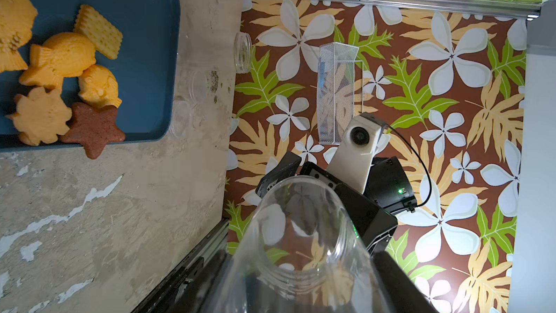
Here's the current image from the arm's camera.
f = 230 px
> After mirroring the image left-to-right, on which side of the gripper, left or right, would the brown star sit?
Right.
> To get the brown star more centred, should the arm rotate the camera a bit right?
No.
